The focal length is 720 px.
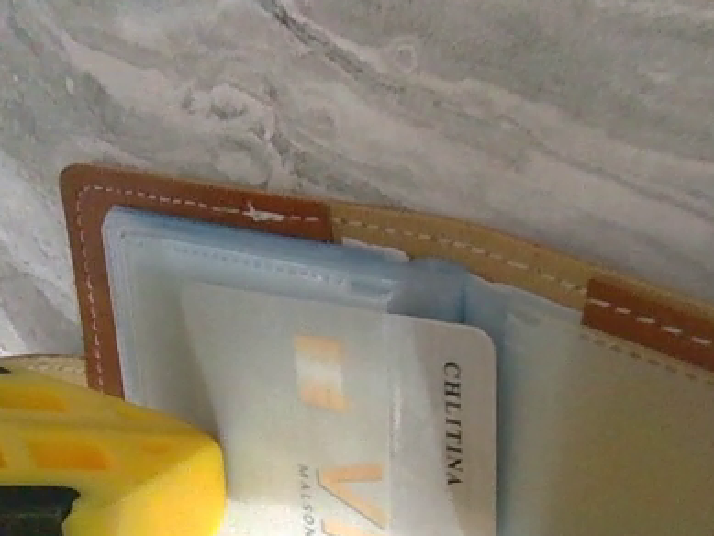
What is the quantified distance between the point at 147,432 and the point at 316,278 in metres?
0.037

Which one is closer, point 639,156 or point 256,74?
point 639,156

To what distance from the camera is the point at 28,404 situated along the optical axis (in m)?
0.113

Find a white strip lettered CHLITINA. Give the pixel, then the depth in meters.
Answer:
(443, 446), 0.094 meters

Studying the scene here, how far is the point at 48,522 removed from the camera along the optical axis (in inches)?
3.18

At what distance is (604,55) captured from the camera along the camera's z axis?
84 millimetres

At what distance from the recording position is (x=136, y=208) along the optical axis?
12.8cm

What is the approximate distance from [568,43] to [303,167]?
4.3 centimetres

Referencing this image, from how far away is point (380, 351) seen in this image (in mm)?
97

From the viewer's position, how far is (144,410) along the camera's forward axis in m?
0.120

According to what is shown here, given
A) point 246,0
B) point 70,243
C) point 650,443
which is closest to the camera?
point 650,443

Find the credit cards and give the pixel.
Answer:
(268,428)

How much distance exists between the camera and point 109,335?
0.456 ft

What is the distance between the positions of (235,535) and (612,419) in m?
0.074

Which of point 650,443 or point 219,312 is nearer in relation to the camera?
point 650,443

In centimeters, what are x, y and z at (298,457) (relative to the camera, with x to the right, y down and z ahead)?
(-0.9, 3.0, 11.0)

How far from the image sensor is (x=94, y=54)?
12.8cm

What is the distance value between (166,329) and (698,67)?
9.0cm

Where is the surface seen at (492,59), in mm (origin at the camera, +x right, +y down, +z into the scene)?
(17, -26, 91)
